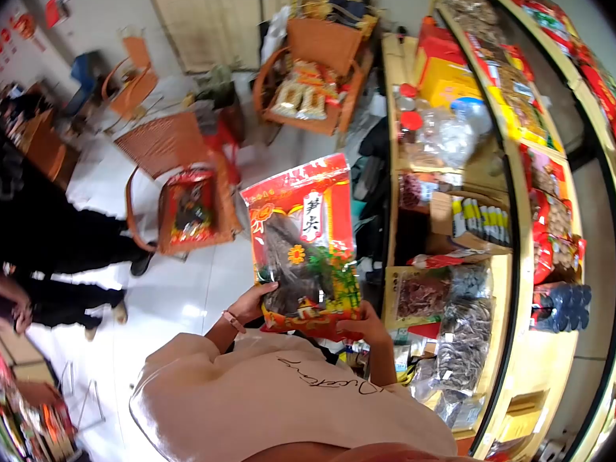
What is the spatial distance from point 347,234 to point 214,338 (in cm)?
34.2

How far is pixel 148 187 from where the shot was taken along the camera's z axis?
57.25 inches

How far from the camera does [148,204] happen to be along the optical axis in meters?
1.470

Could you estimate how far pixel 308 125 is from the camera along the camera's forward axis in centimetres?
136.4

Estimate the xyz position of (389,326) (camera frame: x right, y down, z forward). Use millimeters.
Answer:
(300, 346, 801)

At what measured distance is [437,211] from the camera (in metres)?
0.691

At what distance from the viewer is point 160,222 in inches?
42.66

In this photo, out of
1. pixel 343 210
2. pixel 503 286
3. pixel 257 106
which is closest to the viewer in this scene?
pixel 343 210

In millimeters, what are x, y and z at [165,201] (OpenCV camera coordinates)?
(-735, -154, 1087)

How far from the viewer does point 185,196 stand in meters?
1.054

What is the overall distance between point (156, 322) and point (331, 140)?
6.128 ft

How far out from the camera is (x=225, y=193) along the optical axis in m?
0.956

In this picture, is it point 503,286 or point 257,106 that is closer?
point 503,286

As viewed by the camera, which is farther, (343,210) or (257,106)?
(257,106)

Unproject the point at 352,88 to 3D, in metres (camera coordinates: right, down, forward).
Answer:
(0.238, -0.735, 1.085)

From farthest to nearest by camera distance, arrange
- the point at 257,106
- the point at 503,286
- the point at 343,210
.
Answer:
the point at 257,106, the point at 503,286, the point at 343,210

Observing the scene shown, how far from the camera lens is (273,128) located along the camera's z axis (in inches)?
65.88

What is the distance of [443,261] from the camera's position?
2.399ft

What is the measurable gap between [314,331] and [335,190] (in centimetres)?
27.0

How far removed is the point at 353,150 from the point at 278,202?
127.5cm

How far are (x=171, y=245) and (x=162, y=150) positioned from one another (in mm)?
460

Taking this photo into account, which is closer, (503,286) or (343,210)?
(343,210)

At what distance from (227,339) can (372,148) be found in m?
1.560
